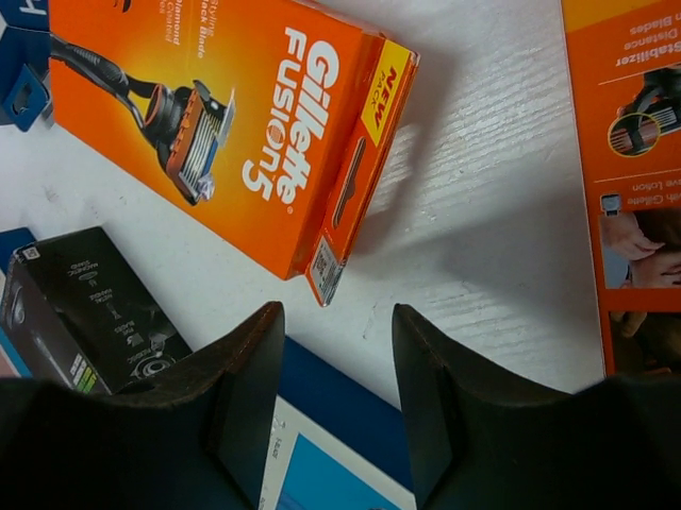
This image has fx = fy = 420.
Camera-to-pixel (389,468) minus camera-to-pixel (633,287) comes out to six centimetres.
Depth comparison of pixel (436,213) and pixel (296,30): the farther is pixel (436,213).
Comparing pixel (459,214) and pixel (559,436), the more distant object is pixel (459,214).
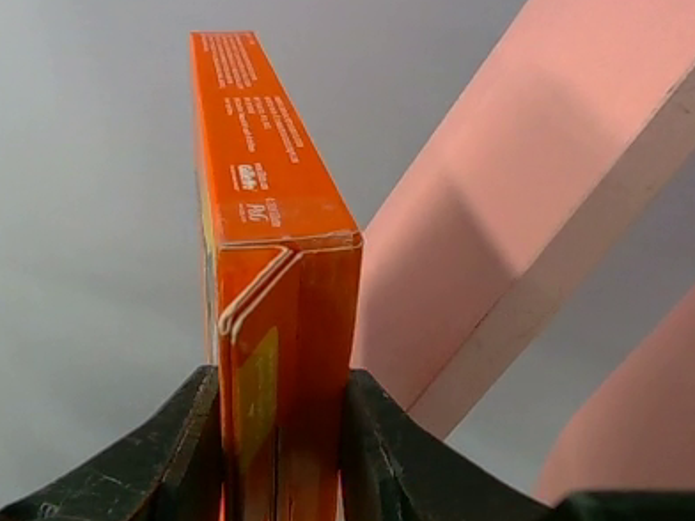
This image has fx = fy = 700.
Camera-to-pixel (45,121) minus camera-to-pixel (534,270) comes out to twenty-eight centimetres.
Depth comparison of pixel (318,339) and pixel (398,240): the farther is pixel (398,240).
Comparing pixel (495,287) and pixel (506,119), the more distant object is pixel (506,119).
